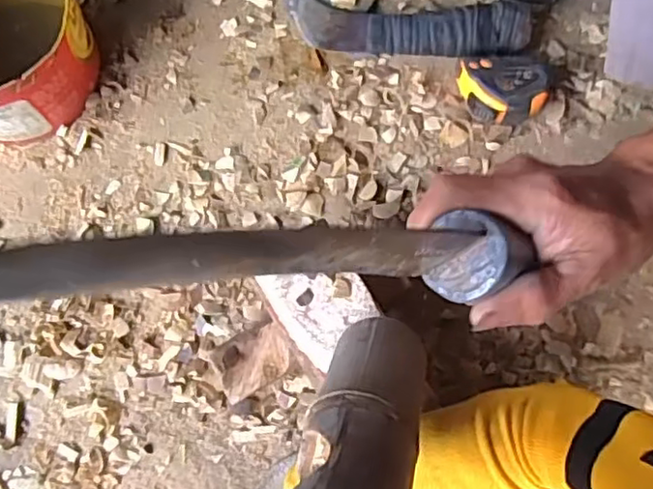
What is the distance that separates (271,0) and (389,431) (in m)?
0.427

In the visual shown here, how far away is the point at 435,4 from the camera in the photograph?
23.30 inches

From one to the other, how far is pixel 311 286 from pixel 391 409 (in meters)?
0.137

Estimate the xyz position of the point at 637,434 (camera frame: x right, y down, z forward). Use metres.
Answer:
(0.150, 0.092, 0.325)

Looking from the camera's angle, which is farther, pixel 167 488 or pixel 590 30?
pixel 590 30

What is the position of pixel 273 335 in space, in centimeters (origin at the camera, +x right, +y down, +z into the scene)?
(-4.2, 7.0, 49.1)

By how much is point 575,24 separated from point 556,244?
0.375 m

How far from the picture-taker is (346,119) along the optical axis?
1.853ft

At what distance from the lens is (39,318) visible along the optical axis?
1.683 feet

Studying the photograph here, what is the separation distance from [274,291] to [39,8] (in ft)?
1.214

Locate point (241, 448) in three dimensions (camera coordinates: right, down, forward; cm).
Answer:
(-6.8, 16.3, 50.8)

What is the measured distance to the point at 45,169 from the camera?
0.545 meters

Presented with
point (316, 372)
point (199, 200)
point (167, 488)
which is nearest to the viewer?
point (316, 372)

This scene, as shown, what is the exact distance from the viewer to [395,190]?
0.548 meters

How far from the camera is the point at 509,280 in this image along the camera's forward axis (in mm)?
285

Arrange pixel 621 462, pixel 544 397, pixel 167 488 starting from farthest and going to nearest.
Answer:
pixel 167 488, pixel 544 397, pixel 621 462

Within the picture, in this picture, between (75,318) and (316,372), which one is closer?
(316,372)

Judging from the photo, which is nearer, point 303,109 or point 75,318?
point 75,318

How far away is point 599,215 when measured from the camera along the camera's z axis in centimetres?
29.2

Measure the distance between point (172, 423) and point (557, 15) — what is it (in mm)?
492

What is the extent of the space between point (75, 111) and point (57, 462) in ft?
0.970

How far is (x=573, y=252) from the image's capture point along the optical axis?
29.5 centimetres

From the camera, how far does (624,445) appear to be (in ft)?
1.064
